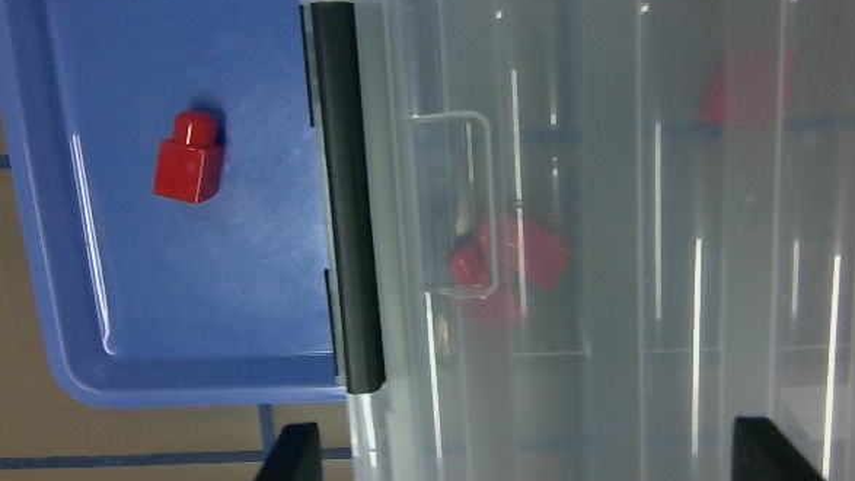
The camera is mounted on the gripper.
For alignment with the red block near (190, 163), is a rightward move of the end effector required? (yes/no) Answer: No
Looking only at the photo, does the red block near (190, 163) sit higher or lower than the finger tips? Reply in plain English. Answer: The red block near (190, 163) is higher in the photo.
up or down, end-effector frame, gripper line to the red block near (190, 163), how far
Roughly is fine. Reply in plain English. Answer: Estimate: 0.04 meters up.
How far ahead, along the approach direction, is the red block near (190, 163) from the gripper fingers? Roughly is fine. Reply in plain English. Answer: 0.28 meters along the approach axis.
